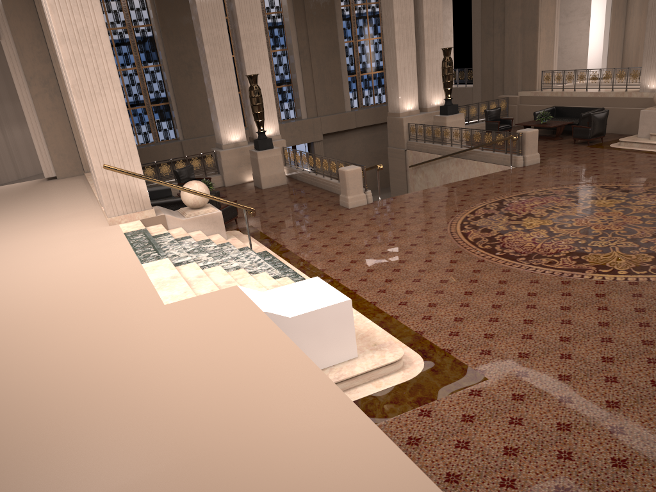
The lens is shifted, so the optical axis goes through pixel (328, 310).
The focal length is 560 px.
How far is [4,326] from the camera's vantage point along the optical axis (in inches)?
222

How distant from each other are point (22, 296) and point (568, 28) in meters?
24.6

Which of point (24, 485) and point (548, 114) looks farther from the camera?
point (548, 114)

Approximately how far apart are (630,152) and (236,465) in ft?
46.0

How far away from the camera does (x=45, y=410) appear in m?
4.08

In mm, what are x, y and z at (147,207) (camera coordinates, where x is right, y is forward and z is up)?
(-2935, 9185, 1685)

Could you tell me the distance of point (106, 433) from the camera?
3.72 m

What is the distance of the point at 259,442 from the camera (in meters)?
3.44

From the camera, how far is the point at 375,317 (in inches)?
278

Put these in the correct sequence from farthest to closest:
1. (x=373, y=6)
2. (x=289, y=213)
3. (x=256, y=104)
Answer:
(x=373, y=6), (x=256, y=104), (x=289, y=213)

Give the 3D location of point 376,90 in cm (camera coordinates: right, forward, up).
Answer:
(214, 2498, 977)

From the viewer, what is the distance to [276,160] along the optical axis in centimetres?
1484

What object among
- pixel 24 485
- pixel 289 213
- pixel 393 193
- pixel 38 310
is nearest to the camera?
pixel 24 485

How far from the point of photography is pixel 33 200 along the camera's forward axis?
12.0 meters

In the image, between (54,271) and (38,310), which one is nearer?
(38,310)

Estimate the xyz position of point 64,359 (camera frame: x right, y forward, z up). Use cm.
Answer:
(-225, 481, -41)

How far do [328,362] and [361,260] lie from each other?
3555mm

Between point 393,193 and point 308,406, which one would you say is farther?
point 393,193

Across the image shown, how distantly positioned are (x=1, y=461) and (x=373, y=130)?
936 inches

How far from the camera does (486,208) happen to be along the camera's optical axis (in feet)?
35.7

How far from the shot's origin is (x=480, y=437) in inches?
186

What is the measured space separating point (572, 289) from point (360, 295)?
270 centimetres

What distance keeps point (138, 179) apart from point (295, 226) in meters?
3.33
